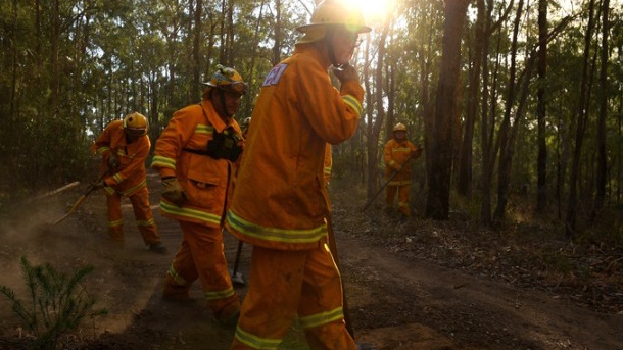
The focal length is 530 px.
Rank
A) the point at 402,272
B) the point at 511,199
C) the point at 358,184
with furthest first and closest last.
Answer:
the point at 358,184 → the point at 511,199 → the point at 402,272

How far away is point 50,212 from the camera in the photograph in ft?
32.3

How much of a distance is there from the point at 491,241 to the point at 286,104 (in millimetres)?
6589

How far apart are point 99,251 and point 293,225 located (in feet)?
16.2

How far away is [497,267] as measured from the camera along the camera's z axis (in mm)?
6780

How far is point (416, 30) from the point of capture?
68.5ft

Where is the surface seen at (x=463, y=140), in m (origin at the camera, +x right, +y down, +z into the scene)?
(5.49, -1.26, 18.96)

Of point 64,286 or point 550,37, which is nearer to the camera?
point 64,286

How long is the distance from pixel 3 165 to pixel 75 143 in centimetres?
189

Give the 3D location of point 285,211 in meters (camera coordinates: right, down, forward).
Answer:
(-0.14, 0.19, 2.79)

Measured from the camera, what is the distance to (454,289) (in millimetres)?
5793

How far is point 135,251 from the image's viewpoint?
7538 millimetres

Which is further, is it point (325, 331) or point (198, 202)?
point (198, 202)

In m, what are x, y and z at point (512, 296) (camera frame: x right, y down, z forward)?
(2.11, 1.28, 5.53)

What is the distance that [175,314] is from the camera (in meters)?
4.79

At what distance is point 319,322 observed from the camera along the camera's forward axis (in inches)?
114

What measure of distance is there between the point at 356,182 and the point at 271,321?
19510 mm

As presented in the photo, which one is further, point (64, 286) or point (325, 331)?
point (64, 286)

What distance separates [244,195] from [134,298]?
2799 mm

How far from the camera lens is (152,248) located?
24.8ft

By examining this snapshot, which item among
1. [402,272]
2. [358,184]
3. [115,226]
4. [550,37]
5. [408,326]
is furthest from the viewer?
[358,184]

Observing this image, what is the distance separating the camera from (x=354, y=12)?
2894 mm

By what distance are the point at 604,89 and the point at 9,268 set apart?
10.5m
